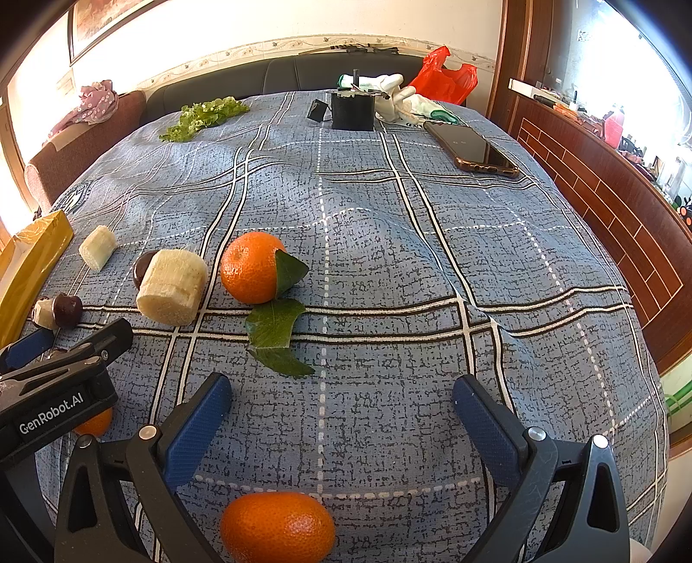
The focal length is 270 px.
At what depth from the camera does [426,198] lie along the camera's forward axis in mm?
191

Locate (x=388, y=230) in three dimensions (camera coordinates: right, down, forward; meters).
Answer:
(0.026, -0.039, 0.147)

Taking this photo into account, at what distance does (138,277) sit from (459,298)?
183 mm

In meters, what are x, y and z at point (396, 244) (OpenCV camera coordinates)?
(0.029, -0.029, 0.141)

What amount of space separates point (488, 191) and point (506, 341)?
163 mm

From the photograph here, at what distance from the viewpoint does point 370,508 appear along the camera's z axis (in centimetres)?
7.8

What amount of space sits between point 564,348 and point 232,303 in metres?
0.187

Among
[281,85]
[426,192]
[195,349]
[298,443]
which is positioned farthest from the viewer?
[281,85]

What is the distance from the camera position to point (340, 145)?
9.93 inches

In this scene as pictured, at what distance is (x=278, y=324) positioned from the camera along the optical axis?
0.116 meters

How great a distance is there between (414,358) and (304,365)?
50mm

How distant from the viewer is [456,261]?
152 millimetres

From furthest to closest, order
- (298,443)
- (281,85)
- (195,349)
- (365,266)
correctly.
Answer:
(281,85), (365,266), (195,349), (298,443)

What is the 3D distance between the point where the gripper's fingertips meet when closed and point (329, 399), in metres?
0.023

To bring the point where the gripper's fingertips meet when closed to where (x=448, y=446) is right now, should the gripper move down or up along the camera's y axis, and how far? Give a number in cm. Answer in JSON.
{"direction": "down", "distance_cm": 2.4}

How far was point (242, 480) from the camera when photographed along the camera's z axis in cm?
8.5

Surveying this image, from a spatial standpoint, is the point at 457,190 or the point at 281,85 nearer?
the point at 457,190

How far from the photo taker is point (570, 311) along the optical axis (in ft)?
0.376

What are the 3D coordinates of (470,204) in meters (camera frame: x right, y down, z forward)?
(0.102, -0.075, 0.184)

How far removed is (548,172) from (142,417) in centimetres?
116.6

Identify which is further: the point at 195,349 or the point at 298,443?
the point at 195,349

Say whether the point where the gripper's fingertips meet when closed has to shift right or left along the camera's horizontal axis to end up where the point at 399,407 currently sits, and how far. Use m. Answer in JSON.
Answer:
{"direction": "right", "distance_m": 0.023}

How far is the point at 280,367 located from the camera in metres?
0.112

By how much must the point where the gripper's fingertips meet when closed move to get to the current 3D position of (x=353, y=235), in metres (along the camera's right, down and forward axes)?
(0.006, -0.074, 0.027)

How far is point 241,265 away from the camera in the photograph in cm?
11.7

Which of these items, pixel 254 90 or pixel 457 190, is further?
pixel 254 90

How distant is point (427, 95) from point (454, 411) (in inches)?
45.61
